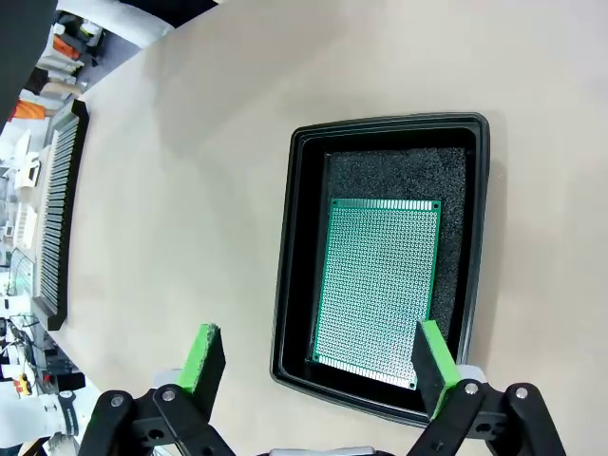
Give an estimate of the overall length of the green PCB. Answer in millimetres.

123 millimetres

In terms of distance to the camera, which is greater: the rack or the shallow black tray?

the rack

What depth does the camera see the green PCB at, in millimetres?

222 millimetres

